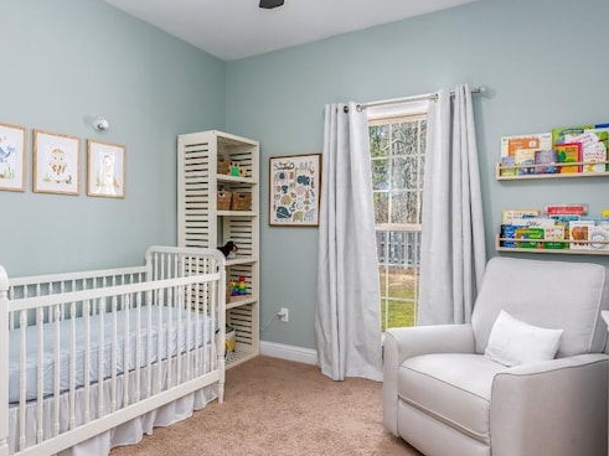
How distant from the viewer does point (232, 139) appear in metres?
3.38

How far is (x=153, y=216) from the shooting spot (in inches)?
127

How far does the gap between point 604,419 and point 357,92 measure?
2.48m

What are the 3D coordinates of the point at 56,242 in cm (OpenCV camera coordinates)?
(-147, 8, 255)

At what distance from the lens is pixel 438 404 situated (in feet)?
6.43

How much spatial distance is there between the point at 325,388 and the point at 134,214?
1.79 meters

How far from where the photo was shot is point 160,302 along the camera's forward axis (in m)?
2.31

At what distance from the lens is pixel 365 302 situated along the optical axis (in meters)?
3.24

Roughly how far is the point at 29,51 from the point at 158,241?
4.76 ft

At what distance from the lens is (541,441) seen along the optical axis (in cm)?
174

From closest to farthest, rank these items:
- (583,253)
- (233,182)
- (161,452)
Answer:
(161,452) < (583,253) < (233,182)

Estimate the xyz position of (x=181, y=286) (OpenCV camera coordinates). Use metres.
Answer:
(-0.70, 0.34, 2.50)

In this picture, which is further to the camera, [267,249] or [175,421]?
[267,249]

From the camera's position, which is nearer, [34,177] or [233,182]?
[34,177]

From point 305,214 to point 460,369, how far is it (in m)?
1.83

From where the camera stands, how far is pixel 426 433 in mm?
2039

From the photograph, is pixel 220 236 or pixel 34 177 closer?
pixel 34 177

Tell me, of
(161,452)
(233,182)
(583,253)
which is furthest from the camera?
(233,182)

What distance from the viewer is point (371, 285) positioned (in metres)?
3.23

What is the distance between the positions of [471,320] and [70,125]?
263 cm

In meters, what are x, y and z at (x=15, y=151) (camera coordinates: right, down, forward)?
(-1.57, -0.41, 2.33)

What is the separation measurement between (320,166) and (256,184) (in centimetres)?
58

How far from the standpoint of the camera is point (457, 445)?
6.18 feet
